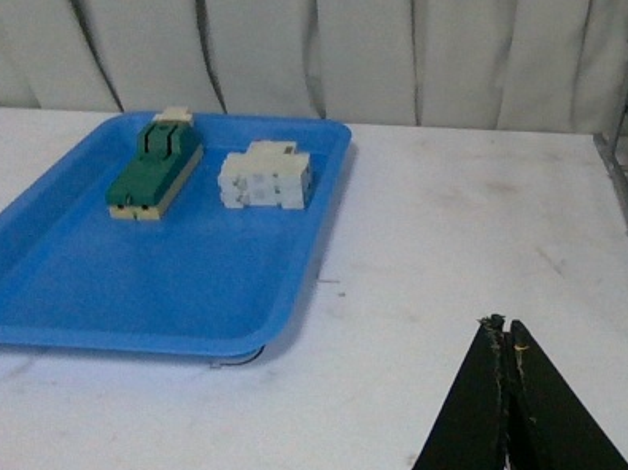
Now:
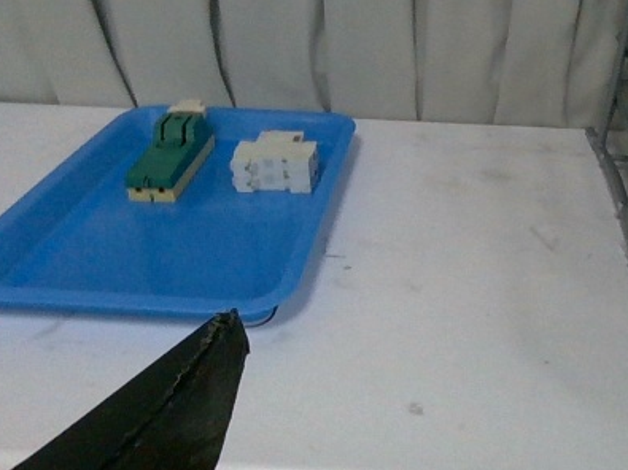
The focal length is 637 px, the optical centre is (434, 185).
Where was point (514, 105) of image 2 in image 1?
[518, 111]
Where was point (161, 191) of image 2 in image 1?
[144, 208]
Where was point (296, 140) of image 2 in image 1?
[288, 152]
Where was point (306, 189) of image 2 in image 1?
[298, 205]
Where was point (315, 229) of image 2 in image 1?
[307, 254]
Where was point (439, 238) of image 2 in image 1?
[440, 261]
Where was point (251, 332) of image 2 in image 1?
[237, 371]
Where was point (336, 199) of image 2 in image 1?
[330, 215]
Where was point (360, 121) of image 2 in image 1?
[356, 127]
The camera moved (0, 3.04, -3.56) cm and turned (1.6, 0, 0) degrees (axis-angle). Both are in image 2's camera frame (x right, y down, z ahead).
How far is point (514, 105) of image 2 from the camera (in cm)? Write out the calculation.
Match in image 1: (518, 111)
Lens distortion: small
With the camera's turn undone = (518, 111) rotated by (-1.6, 0, 0) degrees = (518, 129)
Shift in y = 129 - 105 = 24 px
Pixels from centre = 129 - 185 = -56 px
Depth = (focal length * move down - pixels from centre * move ahead) / shift = (637 * 3.04 - (-56) * (-3.56)) / 24 = (1936.48 - 199.36) / 24 = 1737.12 / 24 = 72.4 cm
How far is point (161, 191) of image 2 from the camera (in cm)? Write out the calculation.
Match in image 1: (144, 208)
Lens distortion: small
With the camera's turn undone = (144, 208) rotated by (-1.6, 0, 0) degrees = (144, 226)
Shift in y = 226 - 191 = 35 px
Pixels from centre = 226 - 185 = 41 px
Depth = (focal length * move down - pixels from centre * move ahead) / shift = (637 * 3.04 - 41 * (-3.56)) / 35 = (1936.48 - (-145.96)) / 35 = 2082.44 / 35 = 59.5 cm
